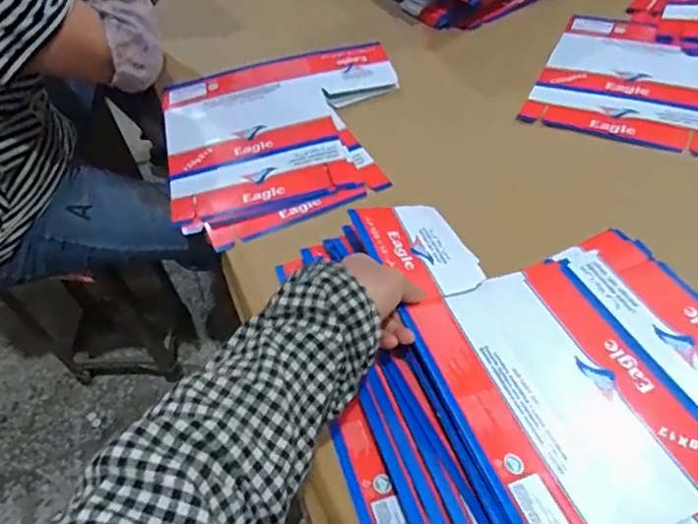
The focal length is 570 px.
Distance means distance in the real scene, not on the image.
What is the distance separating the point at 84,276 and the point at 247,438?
0.792m

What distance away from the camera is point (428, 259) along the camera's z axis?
0.560m

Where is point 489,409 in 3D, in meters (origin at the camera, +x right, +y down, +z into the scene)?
(0.113, 0.118, 0.467)

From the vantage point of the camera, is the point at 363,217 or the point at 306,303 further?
the point at 363,217

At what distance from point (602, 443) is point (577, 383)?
5.4 centimetres

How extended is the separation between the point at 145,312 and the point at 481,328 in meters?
1.240

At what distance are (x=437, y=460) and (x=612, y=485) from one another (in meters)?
0.130

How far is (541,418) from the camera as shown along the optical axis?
473 mm

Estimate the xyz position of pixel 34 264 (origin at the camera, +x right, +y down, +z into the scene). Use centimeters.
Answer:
(-51.7, 0.4, 92.1)

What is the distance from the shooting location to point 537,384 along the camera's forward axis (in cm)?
49.4

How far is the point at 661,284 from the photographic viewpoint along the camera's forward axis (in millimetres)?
577

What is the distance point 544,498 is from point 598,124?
0.525 meters

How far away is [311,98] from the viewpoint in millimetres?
831

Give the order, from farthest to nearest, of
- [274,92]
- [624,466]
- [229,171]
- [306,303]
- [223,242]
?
[274,92]
[229,171]
[223,242]
[624,466]
[306,303]

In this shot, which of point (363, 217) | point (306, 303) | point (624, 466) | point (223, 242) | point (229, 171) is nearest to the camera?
point (306, 303)

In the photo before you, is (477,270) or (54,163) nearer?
(477,270)

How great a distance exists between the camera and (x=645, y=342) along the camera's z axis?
21.12 inches

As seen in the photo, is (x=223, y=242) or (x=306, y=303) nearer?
(x=306, y=303)

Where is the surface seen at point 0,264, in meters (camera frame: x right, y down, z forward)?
(-0.565, 0.004, 0.904)

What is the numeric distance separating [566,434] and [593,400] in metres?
0.046

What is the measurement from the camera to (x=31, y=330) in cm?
157.7

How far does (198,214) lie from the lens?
2.330 feet

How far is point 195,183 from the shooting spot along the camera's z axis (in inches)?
29.70
